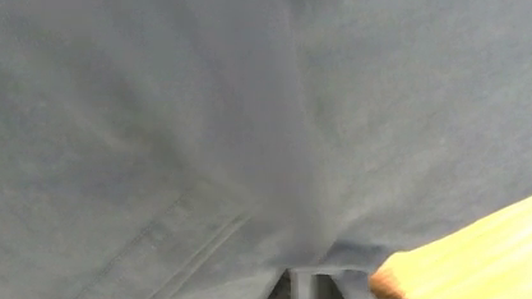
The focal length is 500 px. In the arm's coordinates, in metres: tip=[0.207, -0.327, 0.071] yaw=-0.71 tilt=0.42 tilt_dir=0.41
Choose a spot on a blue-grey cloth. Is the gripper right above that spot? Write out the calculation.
Blue-grey cloth: at (165, 99)
Going straight down, the gripper lands at: (282, 203)
Error right in the image: about -0.038 m
Error up in the image: about 0.043 m
Image right, in the arm's axes = (cos(yaw), sin(yaw)) = (cos(-0.71), sin(-0.71)) = (0.758, -0.652)
Image up, in the arm's axes = (-sin(yaw), cos(yaw)) = (0.652, 0.758)
Move = error right * image right + error up * image up = -0.038 * (0.758, -0.652) + 0.043 * (0.652, 0.758) = (-0.001, 0.057) m
Goal = tip + move = (0.207, -0.327) + (-0.001, 0.057) = (0.206, -0.270) m
Length of the move = sqrt((-0.001)^2 + 0.057^2) = 0.057 m
Lined up (within 0.02 m)? 0.057 >= 0.02, so no
